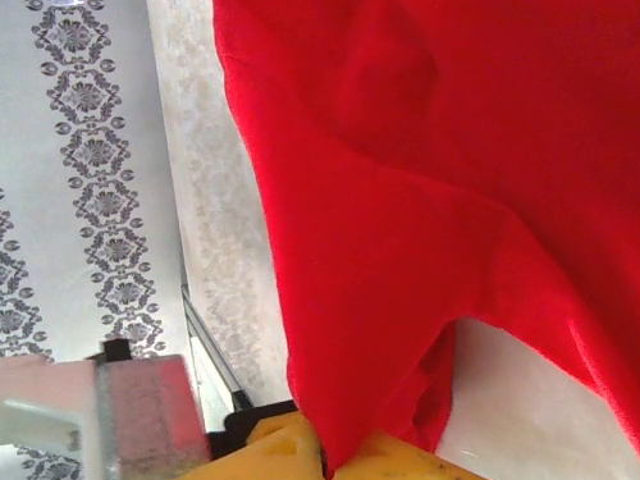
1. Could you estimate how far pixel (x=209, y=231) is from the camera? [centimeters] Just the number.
46.6
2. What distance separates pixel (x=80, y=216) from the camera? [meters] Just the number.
0.575
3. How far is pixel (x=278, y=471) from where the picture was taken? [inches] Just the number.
2.8
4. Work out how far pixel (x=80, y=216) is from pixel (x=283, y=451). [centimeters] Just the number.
56.7
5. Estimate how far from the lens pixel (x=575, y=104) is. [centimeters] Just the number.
11.2
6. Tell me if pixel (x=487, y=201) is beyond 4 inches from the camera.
yes
